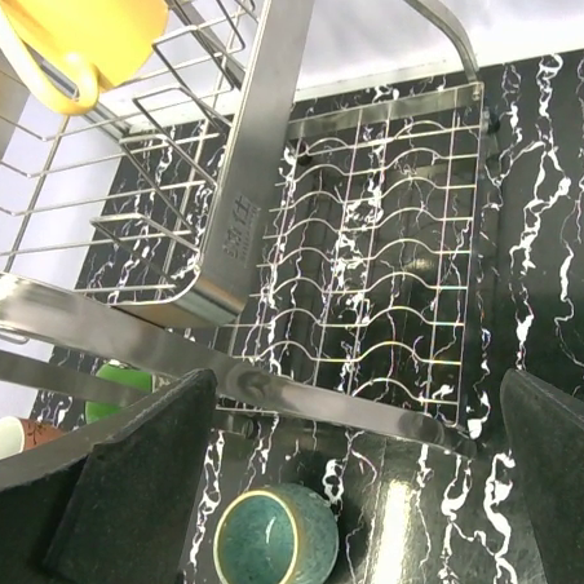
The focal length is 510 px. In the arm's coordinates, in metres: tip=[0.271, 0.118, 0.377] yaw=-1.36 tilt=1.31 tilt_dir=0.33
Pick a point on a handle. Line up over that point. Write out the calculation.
Handle: at (83, 74)
Going straight down, the gripper lands at: (531, 486)
Offset right in the image: about -0.176 m
Offset up in the image: about 0.210 m
Image right, in the arm's axes = (cos(yaw), sin(yaw)) = (cos(-1.36), sin(-1.36)) = (0.209, -0.978)
Image up, in the arm's axes = (-sin(yaw), cos(yaw)) = (0.978, 0.209)
Move = offset right * image right + offset up * image up = -0.176 * (0.209, -0.978) + 0.210 * (0.978, 0.209) = (0.169, 0.216) m
Goal = tip + move = (0.271, 0.118) + (0.169, 0.216) = (0.440, 0.334) m
Distance to move = sqrt(0.169^2 + 0.216^2) = 0.274 m
Lined up before the move (within 0.02 m)? 0.274 >= 0.02, so no
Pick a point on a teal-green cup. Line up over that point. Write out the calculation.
Teal-green cup: at (275, 542)
Going straight down, the gripper lands at: (531, 486)
Offset right in the image: about -0.258 m
Offset up in the image: about -0.044 m
Image right, in the arm's axes = (cos(yaw), sin(yaw)) = (cos(-1.36), sin(-1.36)) = (0.209, -0.978)
Image up, in the arm's axes = (-sin(yaw), cos(yaw)) = (0.978, 0.209)
Move = offset right * image right + offset up * image up = -0.258 * (0.209, -0.978) + (-0.044) * (0.978, 0.209) = (-0.097, 0.243) m
Goal = tip + move = (0.271, 0.118) + (-0.097, 0.243) = (0.174, 0.361) m
Distance to move = sqrt((-0.097)^2 + 0.243^2) = 0.262 m
Lined up before the move (within 0.02 m)? 0.262 >= 0.02, so no
